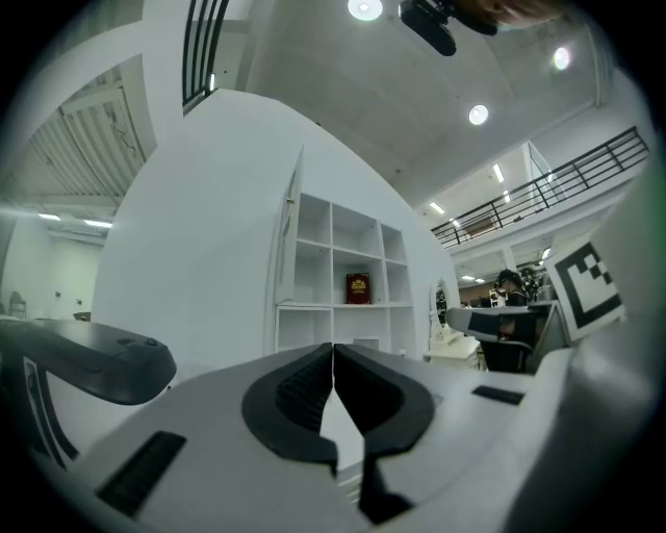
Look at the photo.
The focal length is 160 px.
Which object, the spot at x=311, y=200 or the spot at x=430, y=155, has more distance to the camera? Tell me briefly.
Probably the spot at x=430, y=155.
How far is the spot at x=278, y=213 located from the spot at x=393, y=231, in inches? Tell me briefly.
Just about 37 inches.
How do the spot at x=187, y=248 and the spot at x=337, y=275 compare, which is closer to the camera? Answer in a sentence.
The closer one is the spot at x=187, y=248.
How distant is the spot at x=430, y=155 from the spot at x=311, y=200, in inches? Tell me briefly.
Looks like 238 inches.
